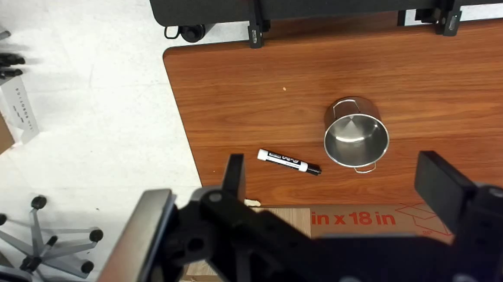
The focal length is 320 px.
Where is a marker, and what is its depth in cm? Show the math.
Position in the image: (266, 156)
Opposite edges: (258, 153), (321, 171)
Span in the image = √((321 − 258)² + (171 − 153)²) = 66 px
Physical span ≈ 12.1 cm
Depth = focal length × physical span / span in the image = 320 × 12.1 / 66 = 58.7 cm
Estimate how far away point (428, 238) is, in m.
0.095
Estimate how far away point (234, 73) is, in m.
0.510
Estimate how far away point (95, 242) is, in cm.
212.2
